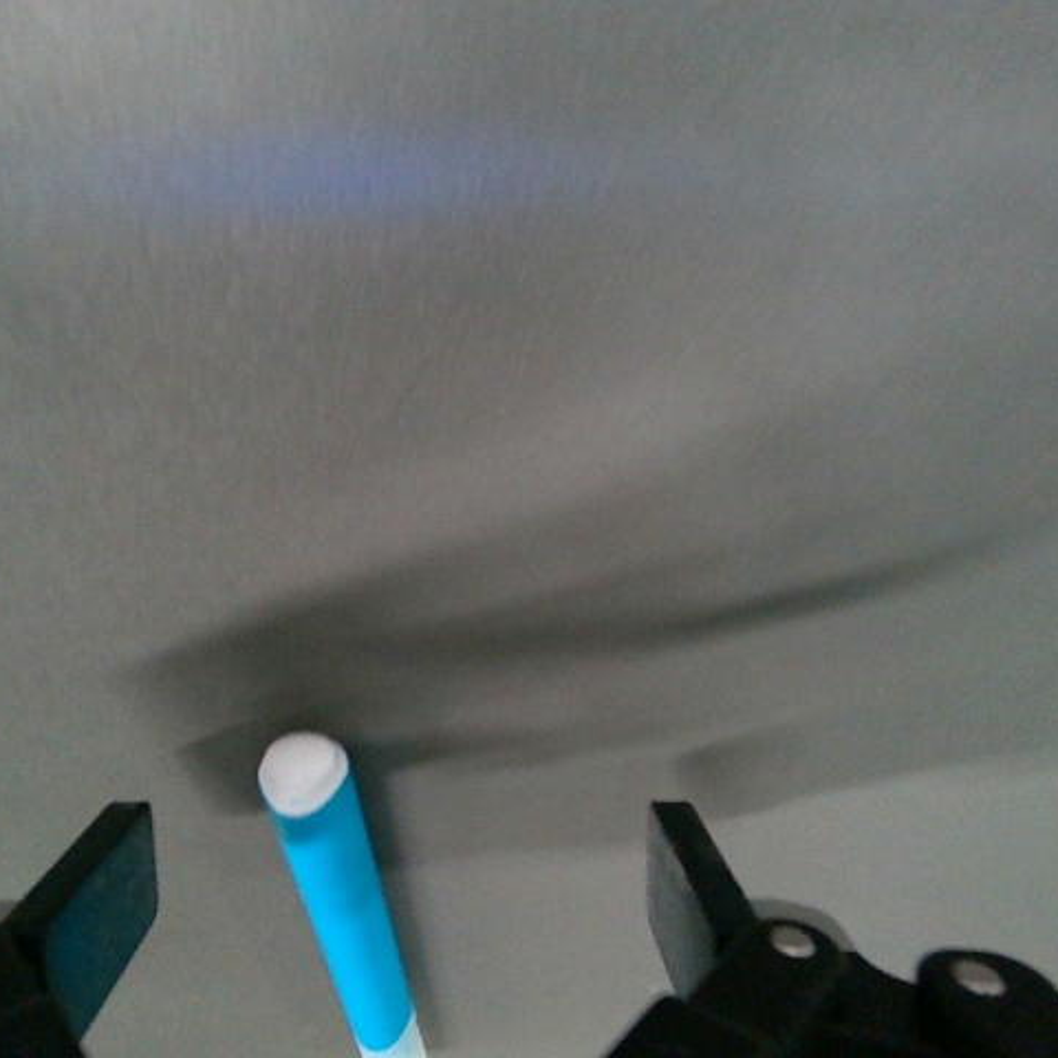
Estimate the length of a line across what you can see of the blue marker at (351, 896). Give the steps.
True size: about 1.4 cm
Edges: (310, 912), (384, 885)
Apparent size = sqrt((384 - 310)^2 + (912 - 885)^2) = 79 px
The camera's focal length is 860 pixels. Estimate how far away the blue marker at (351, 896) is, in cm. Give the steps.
Distance = focal length * true size / apparent size = 860 * 1.4 / 79 = 15.2 cm
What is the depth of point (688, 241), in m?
0.093
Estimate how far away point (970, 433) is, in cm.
10.7
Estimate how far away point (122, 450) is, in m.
0.109
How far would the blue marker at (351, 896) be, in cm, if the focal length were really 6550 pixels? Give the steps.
Distance = focal length * true size / apparent size = 6550 * 1.4 / 79 = 116.1 cm
